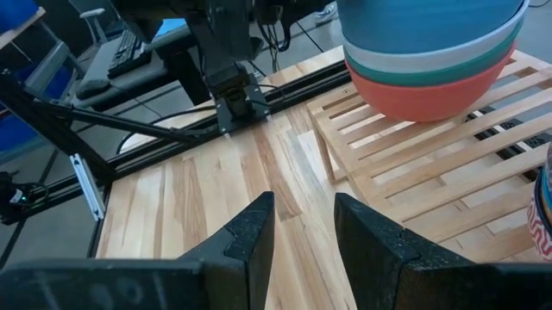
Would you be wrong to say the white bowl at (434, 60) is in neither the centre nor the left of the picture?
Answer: No
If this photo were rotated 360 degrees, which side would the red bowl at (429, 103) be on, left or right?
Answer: Right
